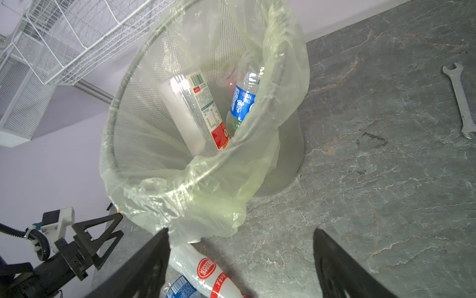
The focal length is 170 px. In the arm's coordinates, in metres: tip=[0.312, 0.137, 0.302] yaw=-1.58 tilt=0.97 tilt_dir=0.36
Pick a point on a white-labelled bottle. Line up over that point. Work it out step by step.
White-labelled bottle: pixel (205, 275)
Spot straight below the gripper: (308, 225)
Offset right in the picture: about -0.206 m
Offset up in the picture: about -0.087 m
Picture right, in the arm's axes = (cos(yaw), sin(yaw)) = (cos(-1.58), sin(-1.58)) = (-0.009, -1.000)
Picture up, in the arm's axes = (-sin(yaw), cos(yaw)) = (1.000, -0.009)
Move = offset right * picture right + offset up * picture up = -0.206 * (-0.009, -1.000) + (-0.087) * (1.000, -0.009) = (-0.085, 0.207) m
Target = tip + move = (0.312, 0.137) + (-0.085, 0.207) = (0.227, 0.344) m
Length of the move = sqrt((-0.085)^2 + 0.207^2) = 0.224 m
Lined up before moving (within 0.02 m)? 0.224 >= 0.02, so no
